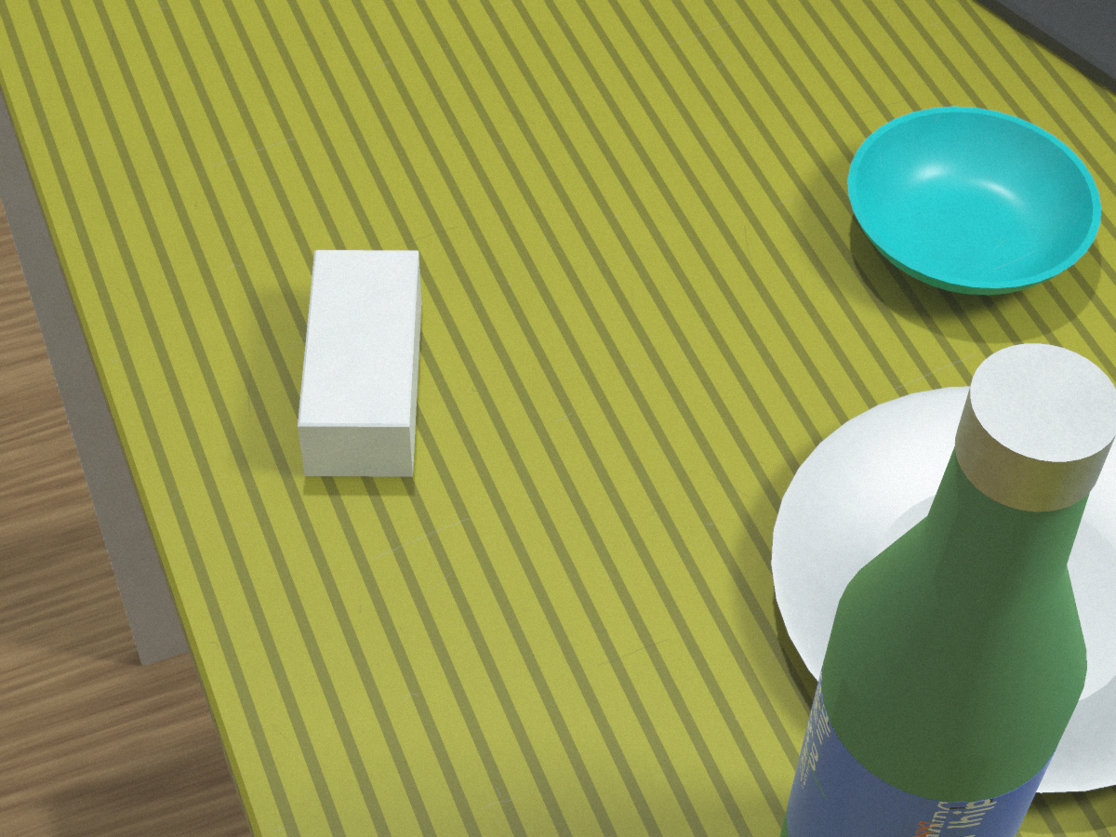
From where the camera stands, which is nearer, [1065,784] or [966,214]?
[1065,784]

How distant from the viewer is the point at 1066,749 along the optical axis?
58.0 cm

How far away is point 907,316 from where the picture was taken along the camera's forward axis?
700 mm

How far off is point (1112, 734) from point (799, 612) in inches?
3.99

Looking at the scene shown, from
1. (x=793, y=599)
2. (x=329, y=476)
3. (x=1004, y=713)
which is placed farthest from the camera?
(x=329, y=476)

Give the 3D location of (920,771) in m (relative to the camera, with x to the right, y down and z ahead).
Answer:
(0.084, 0.082, 0.447)

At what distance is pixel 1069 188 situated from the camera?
717mm

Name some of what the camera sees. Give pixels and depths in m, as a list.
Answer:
- bowl [974,200]: 0.731 m

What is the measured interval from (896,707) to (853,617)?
2.4cm

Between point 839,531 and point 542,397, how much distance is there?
0.117 meters

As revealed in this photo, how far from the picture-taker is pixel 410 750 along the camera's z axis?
58.9 cm

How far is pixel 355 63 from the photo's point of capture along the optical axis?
0.778m

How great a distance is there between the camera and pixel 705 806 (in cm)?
57.9

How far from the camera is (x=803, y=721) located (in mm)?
597

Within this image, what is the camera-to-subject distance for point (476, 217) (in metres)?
0.727

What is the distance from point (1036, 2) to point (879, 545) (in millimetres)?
283

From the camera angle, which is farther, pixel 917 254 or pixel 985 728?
pixel 917 254

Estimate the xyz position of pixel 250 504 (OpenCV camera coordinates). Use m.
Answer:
(-0.103, 0.029, 0.644)
